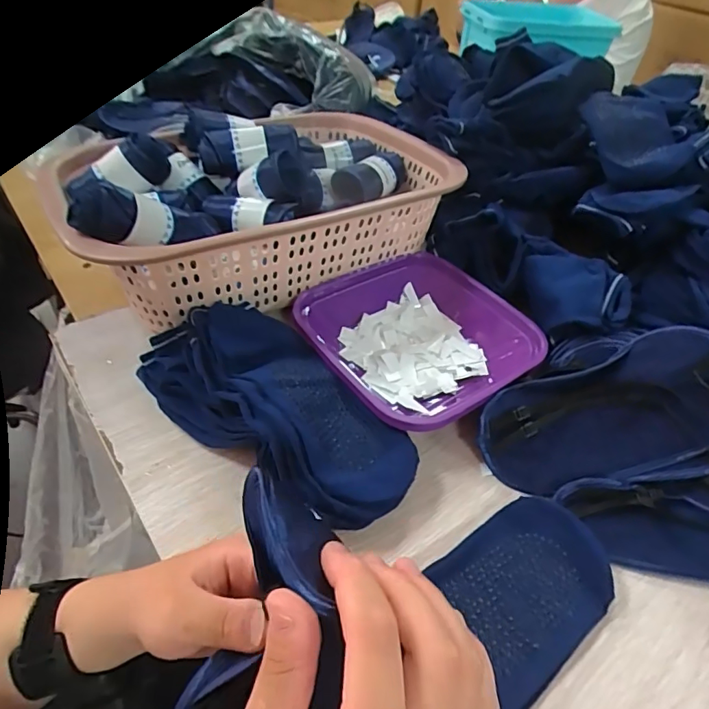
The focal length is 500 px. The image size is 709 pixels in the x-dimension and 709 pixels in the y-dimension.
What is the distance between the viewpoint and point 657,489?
351 millimetres

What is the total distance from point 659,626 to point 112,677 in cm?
34.0

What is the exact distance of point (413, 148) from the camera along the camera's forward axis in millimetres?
603

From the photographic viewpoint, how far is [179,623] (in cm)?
22.9

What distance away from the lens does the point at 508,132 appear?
1.828 feet

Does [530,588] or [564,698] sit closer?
[564,698]

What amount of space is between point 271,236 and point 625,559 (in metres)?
0.355

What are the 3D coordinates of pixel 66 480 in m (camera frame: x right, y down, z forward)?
(-0.338, 0.147, 0.582)

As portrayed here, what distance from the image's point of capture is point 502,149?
0.530 metres

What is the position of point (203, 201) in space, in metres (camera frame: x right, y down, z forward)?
(-0.157, -0.159, 0.516)

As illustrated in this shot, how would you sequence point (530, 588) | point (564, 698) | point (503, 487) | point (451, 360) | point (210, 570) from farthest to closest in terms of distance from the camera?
1. point (451, 360)
2. point (503, 487)
3. point (530, 588)
4. point (564, 698)
5. point (210, 570)

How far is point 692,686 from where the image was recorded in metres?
0.292

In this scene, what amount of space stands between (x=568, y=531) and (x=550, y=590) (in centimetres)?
4.5

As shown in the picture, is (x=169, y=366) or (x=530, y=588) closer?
(x=530, y=588)

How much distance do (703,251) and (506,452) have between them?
27.4cm

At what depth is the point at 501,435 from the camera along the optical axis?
1.248ft

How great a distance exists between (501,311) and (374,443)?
20.2cm

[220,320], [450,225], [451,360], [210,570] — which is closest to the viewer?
[210,570]

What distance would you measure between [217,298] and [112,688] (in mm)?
290

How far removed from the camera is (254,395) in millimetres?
352

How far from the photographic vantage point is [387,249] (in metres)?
0.516

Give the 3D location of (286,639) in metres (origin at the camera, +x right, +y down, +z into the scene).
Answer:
(-0.023, 0.094, 0.164)

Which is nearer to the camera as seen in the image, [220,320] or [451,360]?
[220,320]
